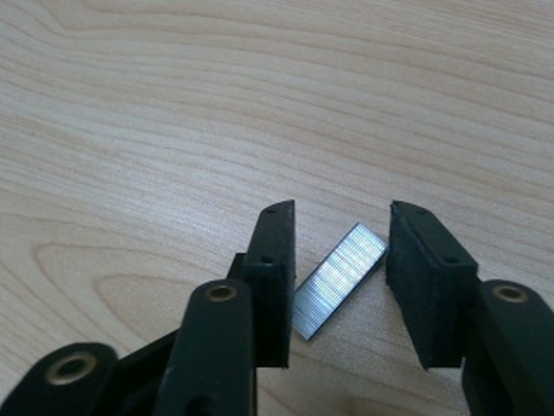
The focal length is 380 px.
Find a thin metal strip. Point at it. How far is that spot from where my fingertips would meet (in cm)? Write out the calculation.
Where the fingertips would meet: pixel (340, 229), depth ≈ 11.2 cm
Thin metal strip: pixel (322, 292), depth ≈ 10.6 cm
Forward = object depth - fingertip depth = 10.6 - 11.2 = -0.6 cm
Right of the fingertips ≈ -0.5 cm
Down from the fingertips ≈ 1.7 cm
Total distance = √(forward² + right² + down²) = √((-0.6)² + (-0.5)² + 1.7²) = 1.9 cm
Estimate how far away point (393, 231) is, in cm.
9.9
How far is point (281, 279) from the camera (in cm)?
7.1
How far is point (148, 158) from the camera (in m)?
0.140
